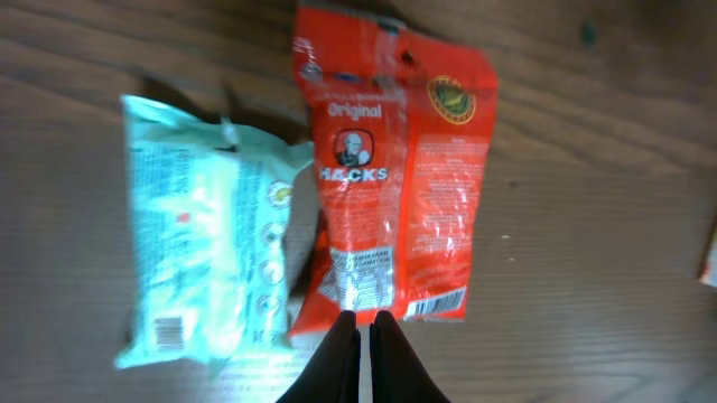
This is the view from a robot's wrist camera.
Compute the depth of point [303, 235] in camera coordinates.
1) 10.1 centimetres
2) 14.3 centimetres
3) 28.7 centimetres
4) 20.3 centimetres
4
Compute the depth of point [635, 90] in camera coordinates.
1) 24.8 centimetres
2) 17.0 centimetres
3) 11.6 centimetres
1
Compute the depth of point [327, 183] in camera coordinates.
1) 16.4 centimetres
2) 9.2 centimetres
1
